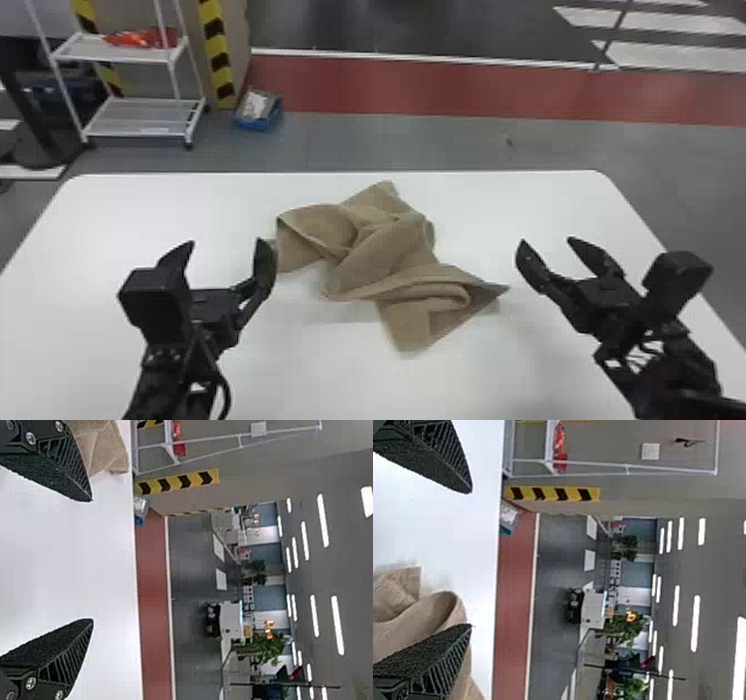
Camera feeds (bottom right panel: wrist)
Q1. Find the distance between point column 567, row 586 and the towel at column 409, row 615. Use m.
A1. 4.7 metres.

Q2. Note to self: check how much farther point column 500, row 562 is from the camera than the towel at column 409, row 615. Use m.
A2. 2.0 metres.

Q3. Estimate the real-world distance between point column 630, row 632 and point column 600, row 446. Use m.
A3. 7.6 metres.

Q4. How far is point column 497, row 693 from where the picture was taken? Use m.
A4. 2.3 metres.

